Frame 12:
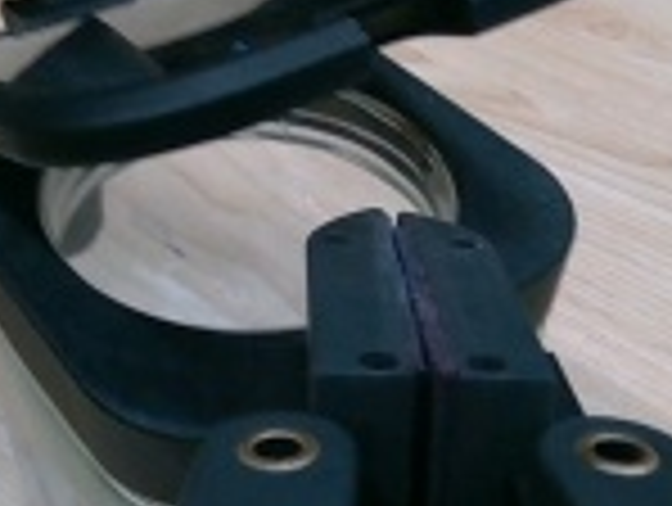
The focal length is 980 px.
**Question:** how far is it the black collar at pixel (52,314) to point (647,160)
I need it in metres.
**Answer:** Roughly 0.218 m in a straight line.

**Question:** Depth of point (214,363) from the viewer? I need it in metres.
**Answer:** 0.092 m, roughly.

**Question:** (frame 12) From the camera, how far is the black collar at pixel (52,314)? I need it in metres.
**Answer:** Looks like 0.101 m.

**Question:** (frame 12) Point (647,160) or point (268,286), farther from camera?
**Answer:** Point (647,160) lies farther out.

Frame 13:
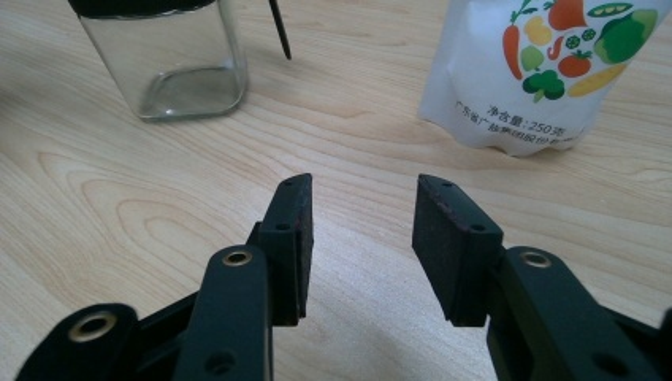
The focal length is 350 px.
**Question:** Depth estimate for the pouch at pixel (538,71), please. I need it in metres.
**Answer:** Looks like 0.147 m.

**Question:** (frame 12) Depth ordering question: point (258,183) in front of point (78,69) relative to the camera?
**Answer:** Nope

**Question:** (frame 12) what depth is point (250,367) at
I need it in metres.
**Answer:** I'd estimate 0.092 m.

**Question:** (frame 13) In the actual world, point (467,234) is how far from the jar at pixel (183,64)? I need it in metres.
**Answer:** 0.183 m or so.

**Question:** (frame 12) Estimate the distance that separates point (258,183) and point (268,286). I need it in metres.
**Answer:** Straight line: 0.040 m.

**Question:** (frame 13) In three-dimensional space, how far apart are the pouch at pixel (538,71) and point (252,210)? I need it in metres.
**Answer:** My estimate is 0.143 m.

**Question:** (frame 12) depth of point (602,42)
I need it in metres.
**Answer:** About 0.327 m from the camera.

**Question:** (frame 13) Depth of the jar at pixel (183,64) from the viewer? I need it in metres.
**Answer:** Estimated at 0.192 m.

